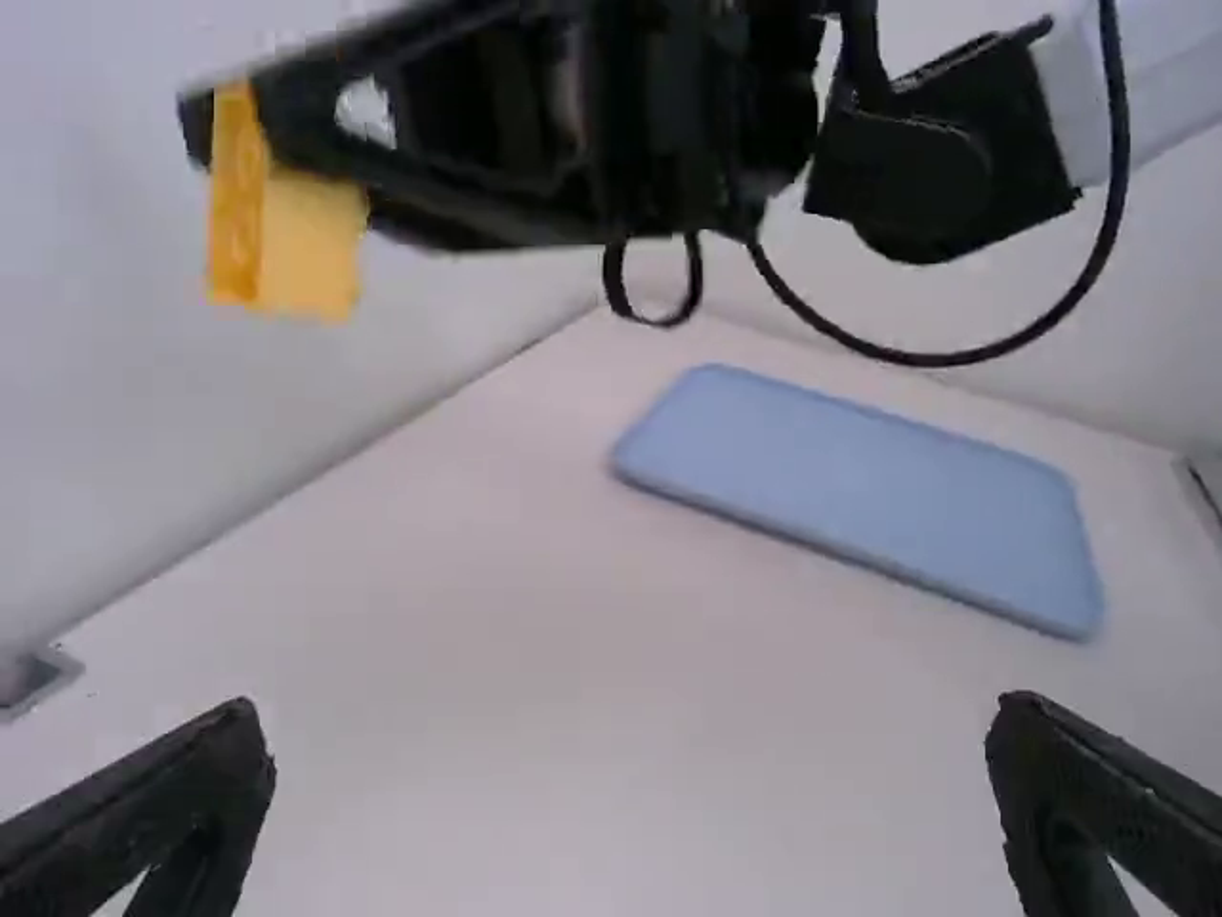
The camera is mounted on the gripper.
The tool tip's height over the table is 23.7 cm.
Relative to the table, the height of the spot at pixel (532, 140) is 28.7 cm.
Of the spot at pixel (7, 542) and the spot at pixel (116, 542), the spot at pixel (7, 542) is higher.
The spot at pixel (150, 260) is 17.0 cm above the table.
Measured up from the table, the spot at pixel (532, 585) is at 0.0 cm.
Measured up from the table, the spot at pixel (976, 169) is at 29.3 cm.
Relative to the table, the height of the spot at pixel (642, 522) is 0.0 cm.
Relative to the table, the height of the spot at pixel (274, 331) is 10.9 cm.
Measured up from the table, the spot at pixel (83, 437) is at 8.8 cm.
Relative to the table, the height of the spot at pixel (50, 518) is 5.2 cm.
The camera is 31.4 cm above the table.
